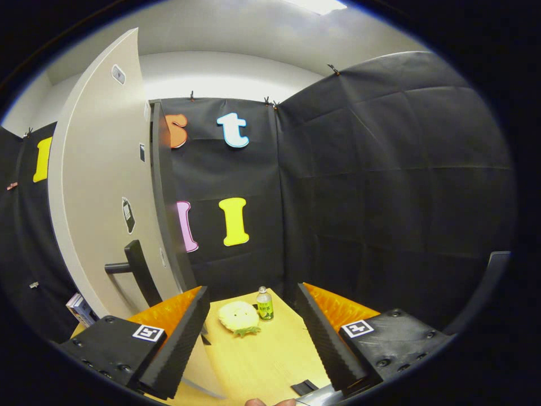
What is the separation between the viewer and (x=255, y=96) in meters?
1.186

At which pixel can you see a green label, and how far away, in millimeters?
(266, 307), 665 millimeters

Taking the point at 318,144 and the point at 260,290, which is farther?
the point at 318,144

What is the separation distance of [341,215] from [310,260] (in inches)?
17.18

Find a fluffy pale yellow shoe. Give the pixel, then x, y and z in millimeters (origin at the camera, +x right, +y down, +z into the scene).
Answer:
(240, 318), at (-114, 557, 629)

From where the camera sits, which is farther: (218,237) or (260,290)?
(218,237)

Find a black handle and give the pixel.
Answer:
[135,270]

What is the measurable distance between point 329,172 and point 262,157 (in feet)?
1.552

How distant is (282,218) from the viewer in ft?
4.118

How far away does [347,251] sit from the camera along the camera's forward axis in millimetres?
890

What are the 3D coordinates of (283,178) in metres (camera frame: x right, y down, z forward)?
(0.092, -0.192, 1.250)

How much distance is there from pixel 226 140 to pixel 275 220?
0.682 metres

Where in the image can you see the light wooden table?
(259, 361)

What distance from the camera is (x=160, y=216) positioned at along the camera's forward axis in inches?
15.60

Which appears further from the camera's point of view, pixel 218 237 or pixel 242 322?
pixel 218 237

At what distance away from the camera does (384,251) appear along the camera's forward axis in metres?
0.700

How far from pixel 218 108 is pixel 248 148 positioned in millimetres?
378

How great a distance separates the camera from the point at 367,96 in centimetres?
59.6

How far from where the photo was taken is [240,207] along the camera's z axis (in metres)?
1.130

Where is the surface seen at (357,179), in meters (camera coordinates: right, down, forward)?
(0.406, -0.127, 0.793)

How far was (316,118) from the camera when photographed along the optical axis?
89.8 cm
